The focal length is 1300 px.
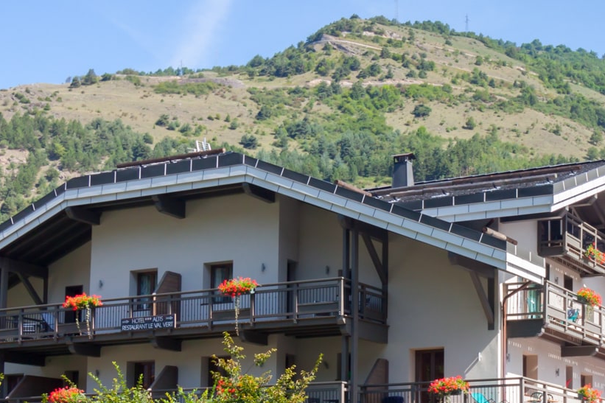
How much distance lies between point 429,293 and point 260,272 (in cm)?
473

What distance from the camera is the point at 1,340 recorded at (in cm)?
3787

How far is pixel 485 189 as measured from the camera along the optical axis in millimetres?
34857

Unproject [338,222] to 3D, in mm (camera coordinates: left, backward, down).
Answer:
(-972, -34887, 577)

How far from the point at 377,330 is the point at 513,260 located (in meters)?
4.93

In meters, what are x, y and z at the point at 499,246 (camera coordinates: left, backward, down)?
(-4.59, -30.22, 1.05)

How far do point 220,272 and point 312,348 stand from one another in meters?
3.68

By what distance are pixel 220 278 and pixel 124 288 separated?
3.23 metres

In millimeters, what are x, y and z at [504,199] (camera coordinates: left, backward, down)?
(-5041, -32409, -52)

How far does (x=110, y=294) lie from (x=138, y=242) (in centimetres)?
177

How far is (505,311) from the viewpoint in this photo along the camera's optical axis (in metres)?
32.8

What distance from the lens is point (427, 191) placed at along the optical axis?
1458 inches

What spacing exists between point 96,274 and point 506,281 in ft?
41.6

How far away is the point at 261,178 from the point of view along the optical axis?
3388 centimetres

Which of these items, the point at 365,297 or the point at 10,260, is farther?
the point at 10,260

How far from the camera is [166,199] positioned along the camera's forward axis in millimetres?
36656

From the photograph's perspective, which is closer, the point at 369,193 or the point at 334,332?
the point at 334,332

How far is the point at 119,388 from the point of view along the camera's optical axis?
2681 cm

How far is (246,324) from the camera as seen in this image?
33362mm

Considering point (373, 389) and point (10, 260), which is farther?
point (10, 260)

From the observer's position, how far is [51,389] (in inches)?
1526
